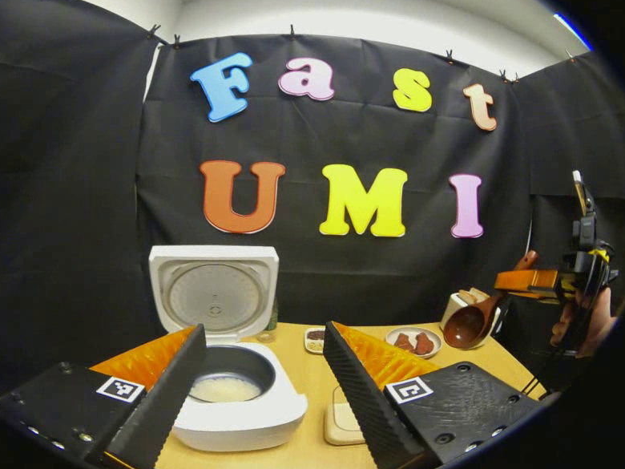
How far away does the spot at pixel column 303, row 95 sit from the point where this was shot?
Looks like 830 millimetres.
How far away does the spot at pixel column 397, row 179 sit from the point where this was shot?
Looks like 914 millimetres.
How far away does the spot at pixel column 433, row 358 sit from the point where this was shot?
Looks like 641 millimetres.
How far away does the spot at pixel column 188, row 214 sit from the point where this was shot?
Looks like 868 millimetres.
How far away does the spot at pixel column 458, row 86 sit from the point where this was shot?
Looks like 797 millimetres.
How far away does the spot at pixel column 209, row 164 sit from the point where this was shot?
Looks like 854 millimetres.
